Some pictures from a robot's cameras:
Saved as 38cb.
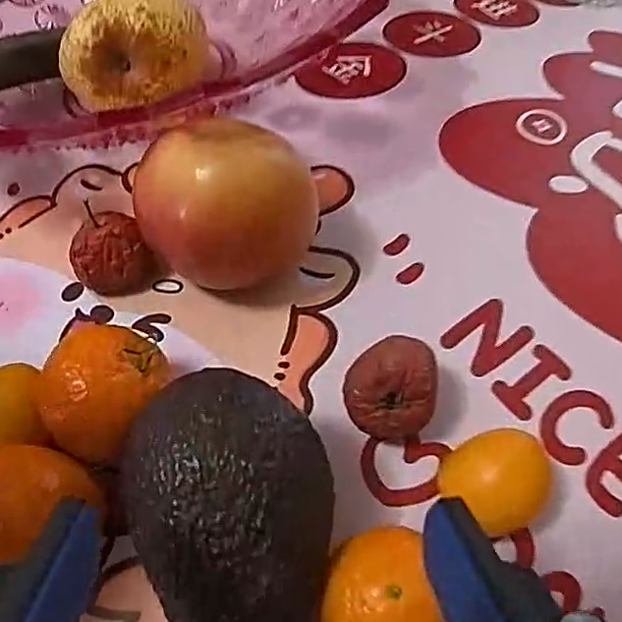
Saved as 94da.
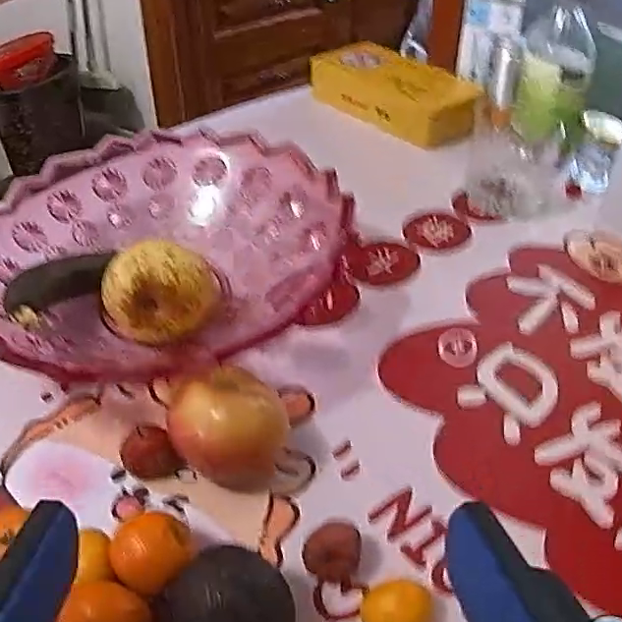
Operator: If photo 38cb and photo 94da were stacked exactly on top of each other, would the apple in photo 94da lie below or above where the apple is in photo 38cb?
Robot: below
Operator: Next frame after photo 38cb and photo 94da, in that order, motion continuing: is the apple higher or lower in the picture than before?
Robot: lower
